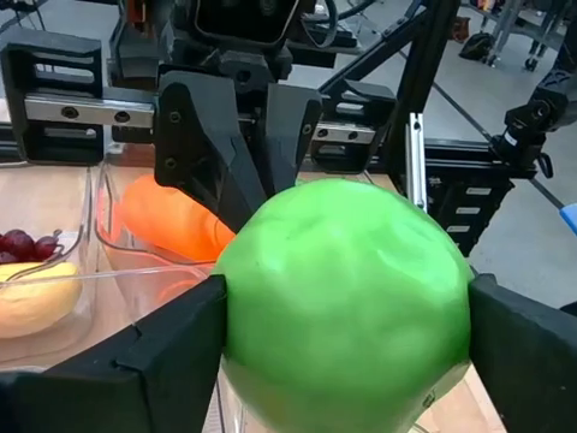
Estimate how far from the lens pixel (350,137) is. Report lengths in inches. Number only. 9.0
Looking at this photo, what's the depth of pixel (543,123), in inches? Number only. 23.7
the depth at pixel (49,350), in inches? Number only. 12.9
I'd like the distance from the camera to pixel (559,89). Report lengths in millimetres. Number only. 575
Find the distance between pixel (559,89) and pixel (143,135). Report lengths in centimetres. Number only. 64.1
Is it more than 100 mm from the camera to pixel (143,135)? Yes.
